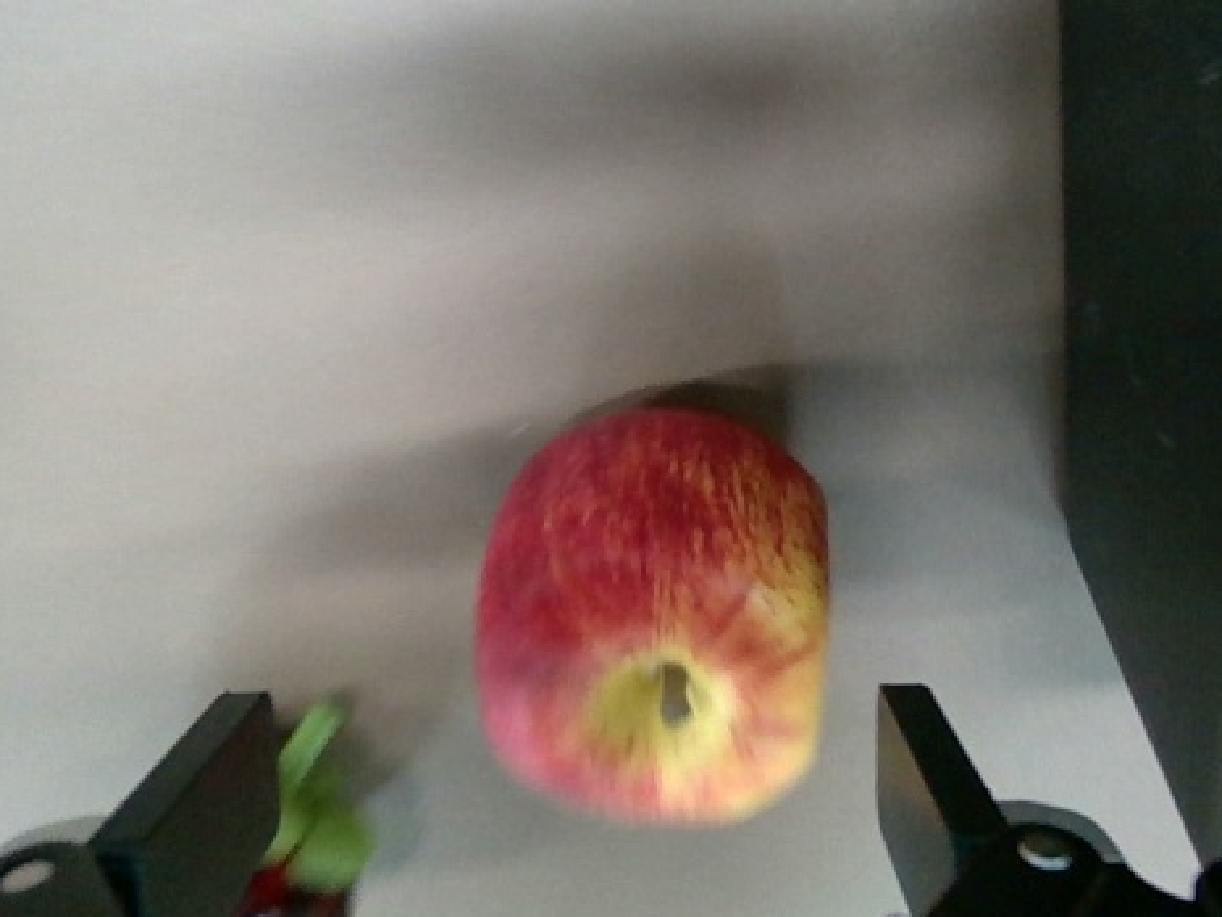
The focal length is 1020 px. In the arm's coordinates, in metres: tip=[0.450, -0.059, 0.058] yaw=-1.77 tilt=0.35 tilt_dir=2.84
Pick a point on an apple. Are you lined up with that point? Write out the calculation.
Apple: pixel (653, 571)
Spot straight below the gripper: (582, 711)
Offset right in the picture ≈ 0.012 m
Offset up in the picture ≈ 0.024 m
Picture right, in the arm's axes = (cos(yaw), sin(yaw)) = (cos(-1.77), sin(-1.77)) = (-0.198, -0.980)
Picture up, in the arm's axes = (-sin(yaw), cos(yaw)) = (0.980, -0.198)
Move = offset right × picture right + offset up × picture up = 0.012 × (-0.198, -0.980) + 0.024 × (0.980, -0.198) = (0.021, -0.017) m
New position = tip + move = (0.450, -0.059) + (0.021, -0.017) = (0.471, -0.076) m
Length of the move = √(0.021² + (-0.017)²) = 0.027 m
Lined up (within 0.02 m)? 0.027 ≥ 0.02, so no
